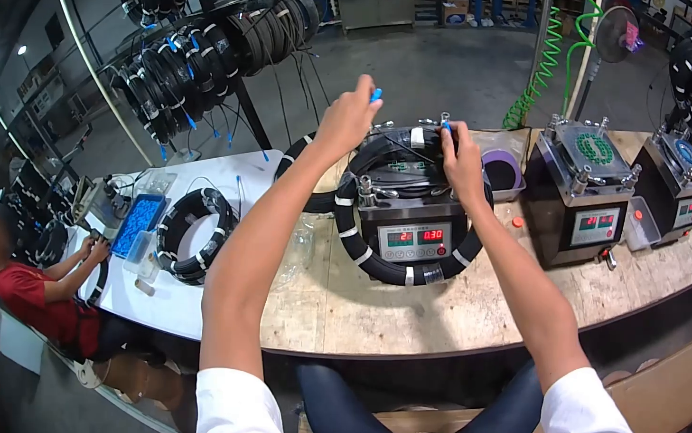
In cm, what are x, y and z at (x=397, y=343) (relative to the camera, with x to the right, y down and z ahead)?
(11.0, 29.4, 61.8)

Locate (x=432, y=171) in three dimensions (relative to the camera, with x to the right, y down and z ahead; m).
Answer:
(0.162, -0.085, 0.530)

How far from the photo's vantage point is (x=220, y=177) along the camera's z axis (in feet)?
3.60

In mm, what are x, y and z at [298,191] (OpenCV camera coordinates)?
(-61, -31, 369)

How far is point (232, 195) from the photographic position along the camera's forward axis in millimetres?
1007

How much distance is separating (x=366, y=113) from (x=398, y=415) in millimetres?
723

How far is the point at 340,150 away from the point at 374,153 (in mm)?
133

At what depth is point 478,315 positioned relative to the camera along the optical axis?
0.61 metres

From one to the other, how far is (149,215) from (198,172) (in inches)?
11.90

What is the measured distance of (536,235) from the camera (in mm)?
679

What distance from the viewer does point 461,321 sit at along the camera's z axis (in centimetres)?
61.0

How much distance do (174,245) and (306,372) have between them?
0.63 meters

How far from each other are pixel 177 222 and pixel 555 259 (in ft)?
3.93

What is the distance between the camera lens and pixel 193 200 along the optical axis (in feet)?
2.97

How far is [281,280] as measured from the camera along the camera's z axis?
75.6 centimetres

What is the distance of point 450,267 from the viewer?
55.8 centimetres

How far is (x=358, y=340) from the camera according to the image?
0.64 metres

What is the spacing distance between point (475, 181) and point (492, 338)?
38.4 cm
